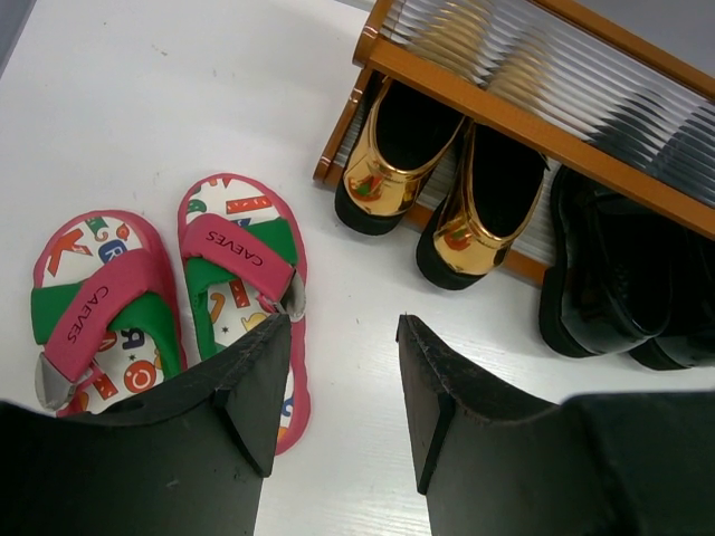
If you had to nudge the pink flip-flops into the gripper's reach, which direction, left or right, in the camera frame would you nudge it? Right
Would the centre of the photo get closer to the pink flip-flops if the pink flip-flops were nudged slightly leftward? No
